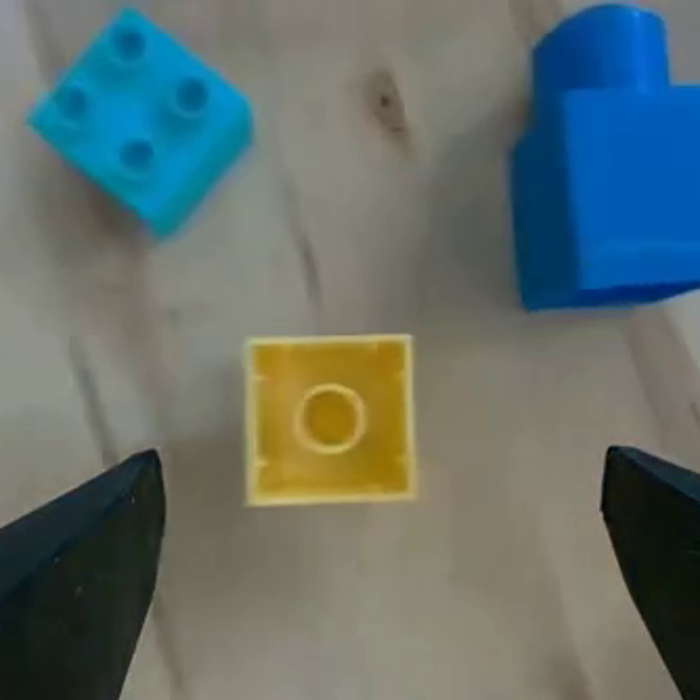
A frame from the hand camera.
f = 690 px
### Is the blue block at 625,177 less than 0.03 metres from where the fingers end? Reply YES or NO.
NO

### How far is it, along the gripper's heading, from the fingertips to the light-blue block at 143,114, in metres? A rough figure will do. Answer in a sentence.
The approach-axis offset between the TCP and the light-blue block at 143,114 is 0.05 metres.

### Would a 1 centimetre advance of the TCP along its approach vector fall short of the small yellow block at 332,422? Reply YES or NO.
YES

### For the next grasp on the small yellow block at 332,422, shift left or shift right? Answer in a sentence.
Relative to my fingers, the small yellow block at 332,422 is on my left.

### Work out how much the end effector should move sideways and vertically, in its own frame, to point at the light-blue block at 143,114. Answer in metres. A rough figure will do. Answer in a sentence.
The sideways and vertical offset from the gripper's axis to the light-blue block at 143,114 is 0.05 metres left and 0.06 metres up.

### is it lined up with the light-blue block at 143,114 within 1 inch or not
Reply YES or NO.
NO

